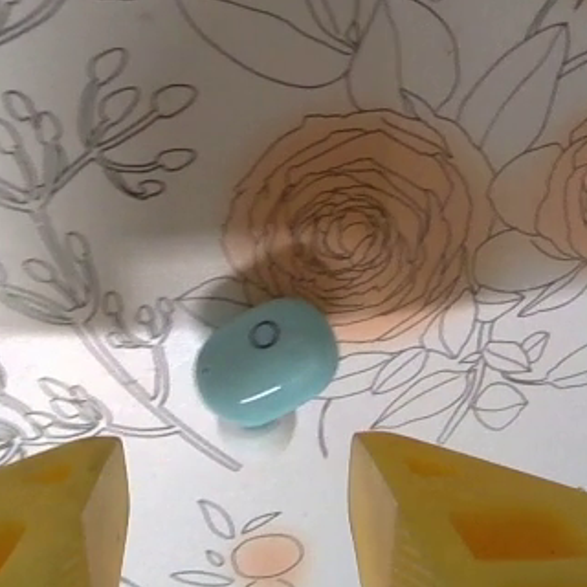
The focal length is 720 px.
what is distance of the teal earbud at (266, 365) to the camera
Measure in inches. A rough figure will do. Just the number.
4

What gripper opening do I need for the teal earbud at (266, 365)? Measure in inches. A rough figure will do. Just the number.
1

